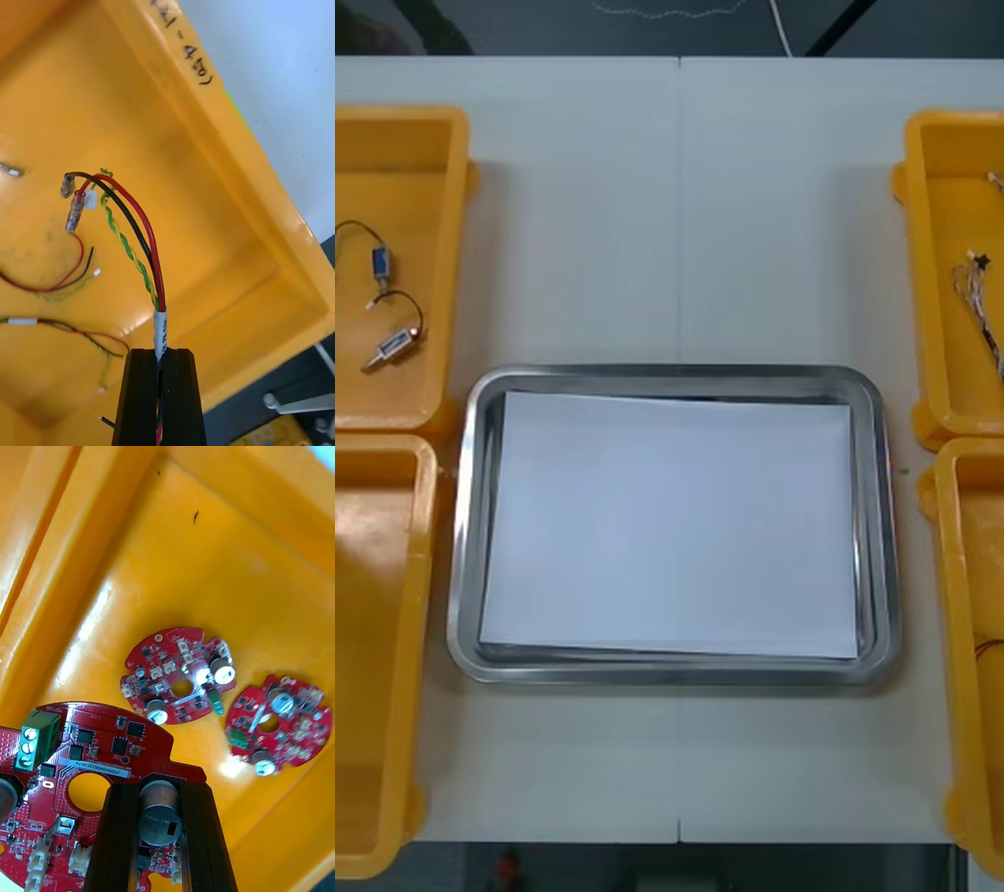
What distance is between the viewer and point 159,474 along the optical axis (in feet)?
0.600

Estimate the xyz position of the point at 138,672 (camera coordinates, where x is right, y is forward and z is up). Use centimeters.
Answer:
(-1.7, 21.2, -0.8)

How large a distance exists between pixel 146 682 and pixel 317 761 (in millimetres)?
190

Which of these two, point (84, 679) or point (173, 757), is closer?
point (84, 679)

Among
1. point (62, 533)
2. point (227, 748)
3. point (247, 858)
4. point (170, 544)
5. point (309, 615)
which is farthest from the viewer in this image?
point (247, 858)

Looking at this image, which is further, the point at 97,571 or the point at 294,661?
the point at 294,661

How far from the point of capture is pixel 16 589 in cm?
14.5

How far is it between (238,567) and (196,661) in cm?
7.8

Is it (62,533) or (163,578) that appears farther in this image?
(163,578)

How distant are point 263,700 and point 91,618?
16.0 centimetres

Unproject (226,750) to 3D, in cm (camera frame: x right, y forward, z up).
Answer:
(6.3, 26.0, -8.4)

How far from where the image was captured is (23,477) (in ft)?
0.416

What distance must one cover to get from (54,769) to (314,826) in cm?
25.6

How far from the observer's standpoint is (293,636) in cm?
22.4

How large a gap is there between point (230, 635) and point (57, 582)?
13.6 cm

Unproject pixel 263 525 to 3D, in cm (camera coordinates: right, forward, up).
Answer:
(7.3, 19.4, 9.8)

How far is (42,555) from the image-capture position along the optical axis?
13.9 cm

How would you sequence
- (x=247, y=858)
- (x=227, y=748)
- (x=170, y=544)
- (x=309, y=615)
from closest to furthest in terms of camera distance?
(x=170, y=544) → (x=309, y=615) → (x=227, y=748) → (x=247, y=858)

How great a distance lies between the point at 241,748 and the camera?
0.828 feet

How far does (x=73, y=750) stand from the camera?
0.352 ft

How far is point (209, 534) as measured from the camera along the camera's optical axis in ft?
0.644

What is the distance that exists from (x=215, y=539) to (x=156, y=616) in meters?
0.071

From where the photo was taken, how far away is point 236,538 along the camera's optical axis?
0.649 feet
